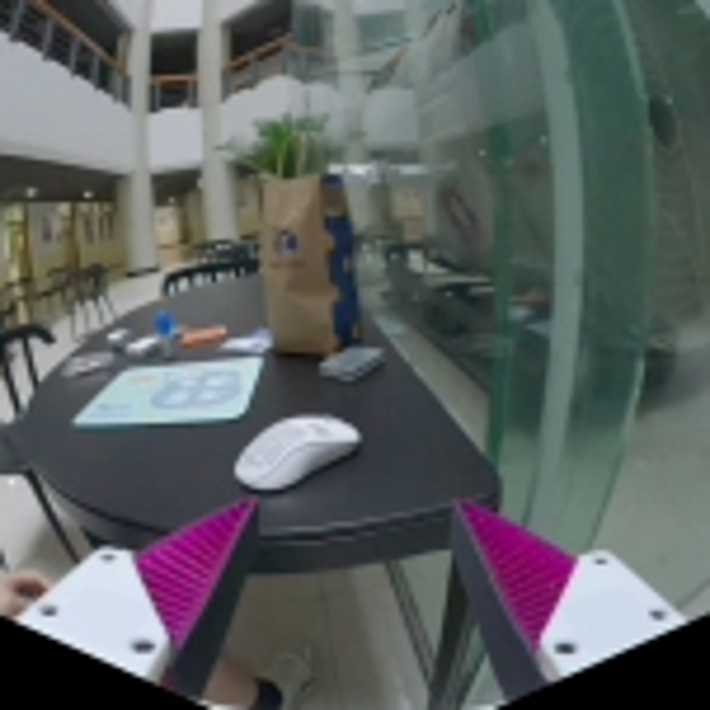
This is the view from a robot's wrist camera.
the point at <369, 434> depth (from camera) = 17.4 inches.
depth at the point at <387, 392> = 21.4 inches.
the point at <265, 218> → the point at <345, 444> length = 17.3 inches.
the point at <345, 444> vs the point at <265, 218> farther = The point at <265, 218>.
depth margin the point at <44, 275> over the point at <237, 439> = 199.6 inches.
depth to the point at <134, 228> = 263.1 inches.
